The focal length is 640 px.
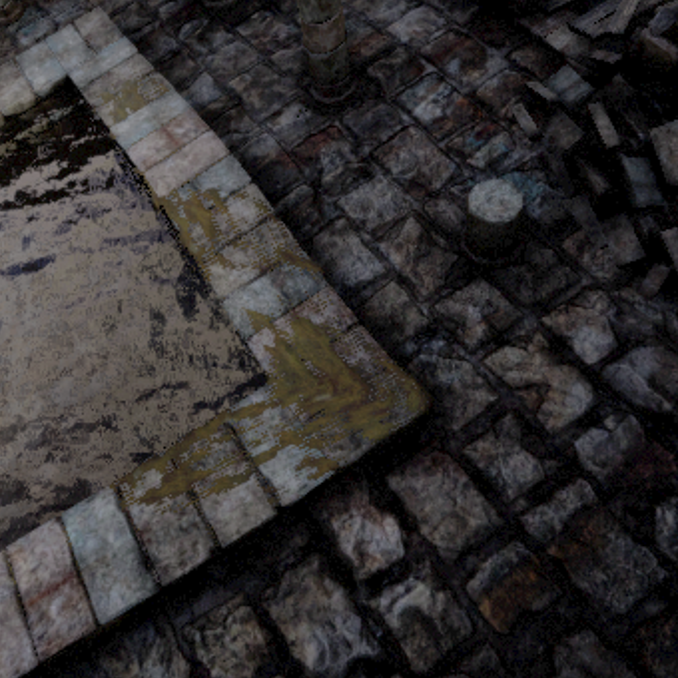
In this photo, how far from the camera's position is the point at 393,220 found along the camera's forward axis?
8401 millimetres

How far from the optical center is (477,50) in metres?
9.35

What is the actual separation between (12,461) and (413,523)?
4950 mm

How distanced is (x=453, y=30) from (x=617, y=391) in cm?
581

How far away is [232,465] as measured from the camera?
697cm

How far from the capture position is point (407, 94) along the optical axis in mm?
9185

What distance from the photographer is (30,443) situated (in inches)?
313

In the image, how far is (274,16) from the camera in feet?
34.2

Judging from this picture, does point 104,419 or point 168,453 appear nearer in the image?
point 168,453

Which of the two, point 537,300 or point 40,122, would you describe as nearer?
point 537,300

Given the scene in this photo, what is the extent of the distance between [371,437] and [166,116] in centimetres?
580

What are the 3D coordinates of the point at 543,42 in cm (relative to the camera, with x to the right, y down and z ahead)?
(288, -426, 916)

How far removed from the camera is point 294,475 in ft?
22.5

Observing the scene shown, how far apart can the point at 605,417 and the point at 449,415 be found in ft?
4.93

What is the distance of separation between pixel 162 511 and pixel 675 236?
245 inches

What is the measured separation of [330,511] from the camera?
23.1ft

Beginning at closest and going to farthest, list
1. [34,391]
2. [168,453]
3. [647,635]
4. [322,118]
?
[647,635] → [168,453] → [34,391] → [322,118]

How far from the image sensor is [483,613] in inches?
258

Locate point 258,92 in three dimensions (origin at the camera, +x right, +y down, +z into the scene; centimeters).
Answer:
(-129, -393, 965)

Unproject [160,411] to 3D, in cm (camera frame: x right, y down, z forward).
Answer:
(-227, 89, 796)

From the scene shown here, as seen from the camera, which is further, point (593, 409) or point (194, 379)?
point (194, 379)

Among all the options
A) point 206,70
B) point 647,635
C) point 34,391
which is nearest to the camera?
point 647,635

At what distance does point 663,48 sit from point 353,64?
409 cm
